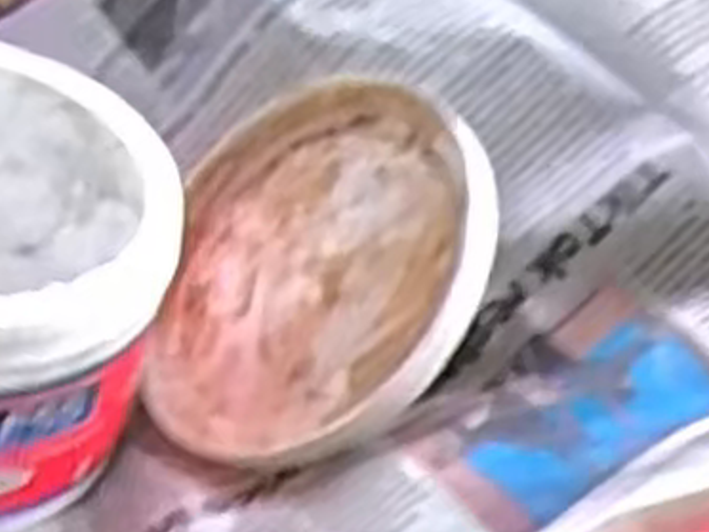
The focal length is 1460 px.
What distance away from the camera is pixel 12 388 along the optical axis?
1.046 feet

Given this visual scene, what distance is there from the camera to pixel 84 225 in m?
0.389

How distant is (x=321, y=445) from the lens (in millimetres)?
358

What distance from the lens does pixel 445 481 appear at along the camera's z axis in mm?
322

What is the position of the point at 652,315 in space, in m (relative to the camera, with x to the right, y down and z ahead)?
(0.073, 0.012, 0.354)

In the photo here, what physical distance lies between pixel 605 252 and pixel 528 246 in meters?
0.020

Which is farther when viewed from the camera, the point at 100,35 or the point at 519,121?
the point at 100,35

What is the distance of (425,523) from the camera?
31.5cm

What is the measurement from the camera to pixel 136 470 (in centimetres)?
37.6

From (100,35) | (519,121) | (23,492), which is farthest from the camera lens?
(100,35)

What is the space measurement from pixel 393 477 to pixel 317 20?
14.9 cm

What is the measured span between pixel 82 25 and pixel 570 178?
0.175m

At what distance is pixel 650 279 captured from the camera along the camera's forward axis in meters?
0.361

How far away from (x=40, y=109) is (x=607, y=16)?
151 mm

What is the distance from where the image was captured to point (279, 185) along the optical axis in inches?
15.93

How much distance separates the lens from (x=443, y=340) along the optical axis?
1.144 feet

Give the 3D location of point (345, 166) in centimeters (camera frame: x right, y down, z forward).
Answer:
(-0.2, -2.7, 39.2)

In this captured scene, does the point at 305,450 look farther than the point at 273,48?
No

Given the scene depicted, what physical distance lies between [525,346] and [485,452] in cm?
4.2

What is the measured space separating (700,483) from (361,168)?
13.5cm

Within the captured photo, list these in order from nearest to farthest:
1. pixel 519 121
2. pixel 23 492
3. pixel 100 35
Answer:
pixel 23 492, pixel 519 121, pixel 100 35

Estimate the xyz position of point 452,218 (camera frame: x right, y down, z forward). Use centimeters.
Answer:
(2.4, -1.2, 35.9)

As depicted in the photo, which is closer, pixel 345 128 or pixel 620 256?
pixel 620 256
